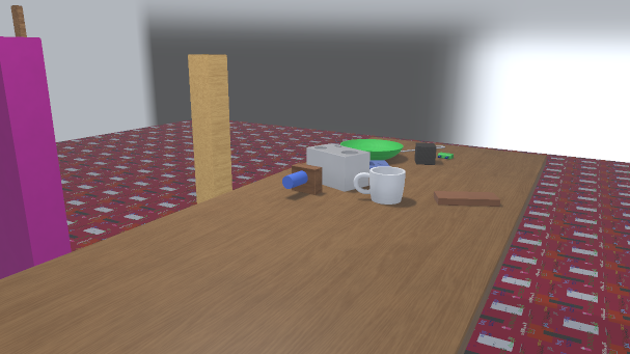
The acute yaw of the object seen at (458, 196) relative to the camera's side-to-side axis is 3°.
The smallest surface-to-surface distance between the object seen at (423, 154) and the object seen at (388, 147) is 0.034 m.
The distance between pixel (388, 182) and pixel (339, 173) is 0.142 m.
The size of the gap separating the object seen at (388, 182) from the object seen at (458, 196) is 0.070 m.
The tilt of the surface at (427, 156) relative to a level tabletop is 90°.
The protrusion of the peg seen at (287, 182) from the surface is 0.053 m.
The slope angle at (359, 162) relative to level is 90°.
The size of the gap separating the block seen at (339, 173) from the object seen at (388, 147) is 0.137 m.
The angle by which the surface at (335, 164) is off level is 90°.
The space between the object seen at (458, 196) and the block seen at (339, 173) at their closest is 0.160 m.
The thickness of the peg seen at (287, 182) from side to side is 0.029 m.
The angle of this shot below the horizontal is 15°.
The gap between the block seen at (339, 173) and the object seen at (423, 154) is 0.259 m.
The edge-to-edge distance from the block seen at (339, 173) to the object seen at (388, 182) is 0.049 m.
